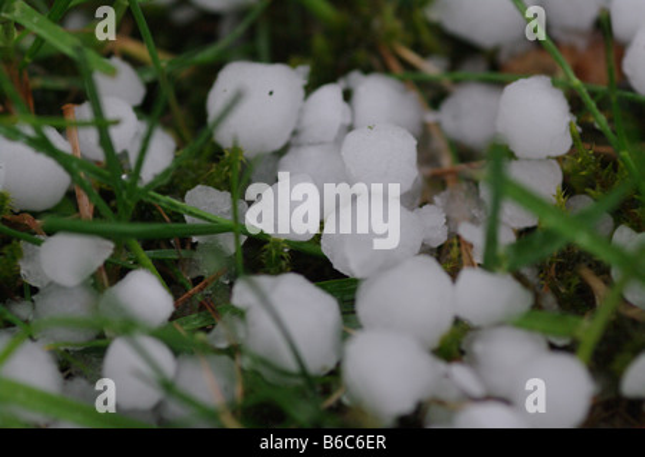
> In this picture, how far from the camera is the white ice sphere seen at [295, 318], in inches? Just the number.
3.6
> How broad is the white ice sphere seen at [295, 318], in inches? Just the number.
0.5
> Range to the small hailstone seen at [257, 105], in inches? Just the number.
4.3
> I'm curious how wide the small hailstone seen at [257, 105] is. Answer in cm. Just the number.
1.1
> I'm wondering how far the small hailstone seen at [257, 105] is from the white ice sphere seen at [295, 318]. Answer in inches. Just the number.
1.2
